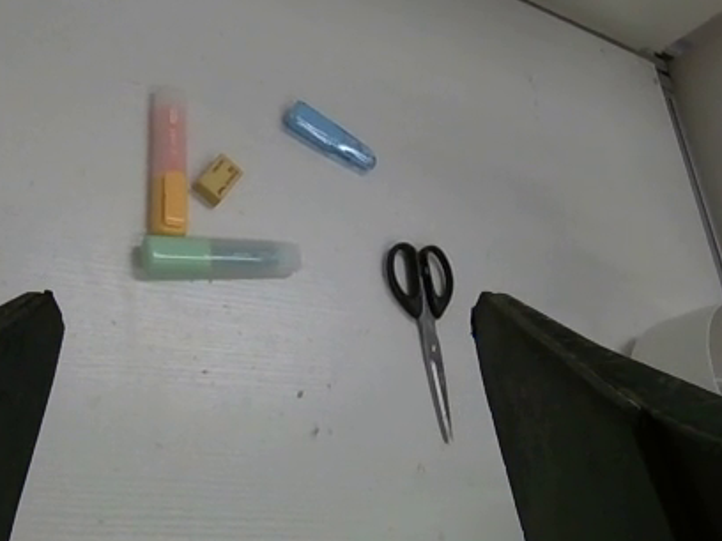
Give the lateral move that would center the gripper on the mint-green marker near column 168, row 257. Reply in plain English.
The sideways correction needed to align the end effector with the mint-green marker near column 168, row 257 is 7.3cm to the left.
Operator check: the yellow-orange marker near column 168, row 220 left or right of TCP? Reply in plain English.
In the photo, the yellow-orange marker near column 168, row 220 is found to the left of the gripper.
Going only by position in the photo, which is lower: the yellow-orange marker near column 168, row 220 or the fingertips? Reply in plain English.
The fingertips are lower in the photo.
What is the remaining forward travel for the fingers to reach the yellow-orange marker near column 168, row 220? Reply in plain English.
In the gripper's forward direction, the gap from the tips to the yellow-orange marker near column 168, row 220 measures 21.1cm.
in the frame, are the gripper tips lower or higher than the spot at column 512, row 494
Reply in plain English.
The gripper tips are higher in the frame.
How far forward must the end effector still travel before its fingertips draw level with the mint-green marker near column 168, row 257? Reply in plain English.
Along where the gripper points, the separation between its tips and the mint-green marker near column 168, row 257 is 18.6cm.
